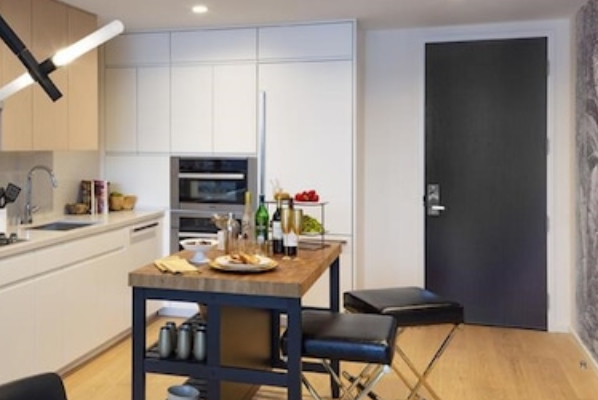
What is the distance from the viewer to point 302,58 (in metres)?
5.25

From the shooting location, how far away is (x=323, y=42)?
17.1 ft

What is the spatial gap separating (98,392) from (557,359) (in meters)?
3.00

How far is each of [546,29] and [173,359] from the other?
4030mm

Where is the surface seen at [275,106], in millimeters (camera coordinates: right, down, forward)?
(-185, -718, 5314)

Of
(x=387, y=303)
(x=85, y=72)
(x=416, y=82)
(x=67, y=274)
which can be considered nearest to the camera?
(x=387, y=303)

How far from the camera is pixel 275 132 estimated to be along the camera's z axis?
5314 mm

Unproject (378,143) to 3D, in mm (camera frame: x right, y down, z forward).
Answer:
(638, -461, 5725)

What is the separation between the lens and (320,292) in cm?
542

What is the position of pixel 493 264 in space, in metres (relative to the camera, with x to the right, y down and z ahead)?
(1.51, 0.51, 5.54)

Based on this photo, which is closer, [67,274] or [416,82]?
[67,274]

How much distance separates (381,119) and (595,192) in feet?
6.00

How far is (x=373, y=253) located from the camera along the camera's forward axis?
5.76 m

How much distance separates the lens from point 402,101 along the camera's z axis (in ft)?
18.6

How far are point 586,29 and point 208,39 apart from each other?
2687 millimetres

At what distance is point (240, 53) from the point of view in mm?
5375

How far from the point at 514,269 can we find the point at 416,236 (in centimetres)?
78

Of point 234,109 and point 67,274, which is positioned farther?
point 234,109

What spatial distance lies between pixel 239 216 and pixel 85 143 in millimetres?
1338

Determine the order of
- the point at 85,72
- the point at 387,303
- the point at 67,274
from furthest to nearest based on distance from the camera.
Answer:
the point at 85,72 > the point at 67,274 > the point at 387,303

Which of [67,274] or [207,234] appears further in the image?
[207,234]

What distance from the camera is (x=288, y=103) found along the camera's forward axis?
529 cm

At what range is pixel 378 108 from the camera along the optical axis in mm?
5717
